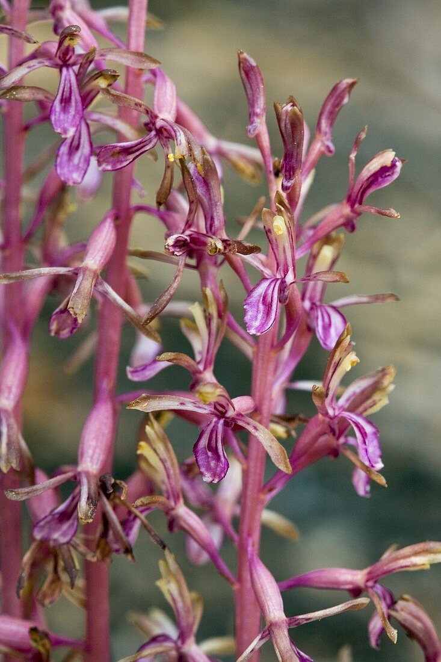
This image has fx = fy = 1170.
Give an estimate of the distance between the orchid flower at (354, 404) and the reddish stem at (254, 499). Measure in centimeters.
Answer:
1.7 centimeters.
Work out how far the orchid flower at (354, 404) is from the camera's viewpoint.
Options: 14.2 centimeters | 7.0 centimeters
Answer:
14.2 centimeters
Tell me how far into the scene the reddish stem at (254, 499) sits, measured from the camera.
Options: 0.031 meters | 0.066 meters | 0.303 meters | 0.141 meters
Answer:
0.141 meters
